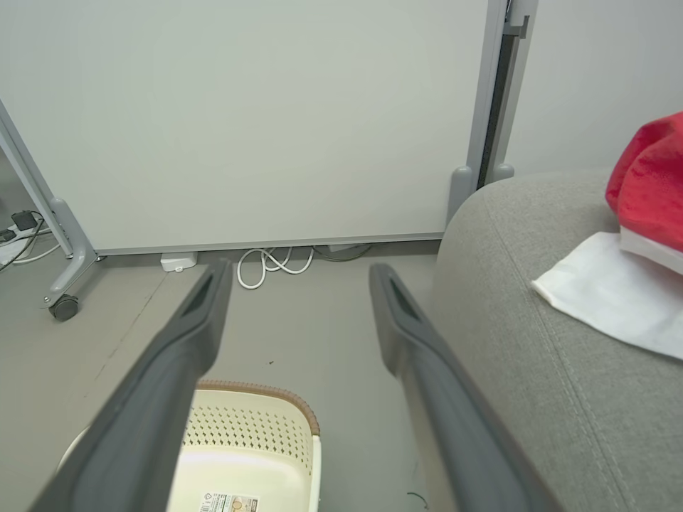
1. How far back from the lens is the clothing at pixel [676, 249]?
24.6 cm.
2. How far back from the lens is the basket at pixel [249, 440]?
50.1 cm.
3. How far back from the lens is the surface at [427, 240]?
93.1 cm.
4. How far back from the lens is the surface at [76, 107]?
63.7 cm.
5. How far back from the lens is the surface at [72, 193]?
76.0 cm.
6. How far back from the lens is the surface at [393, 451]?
52.5 cm.
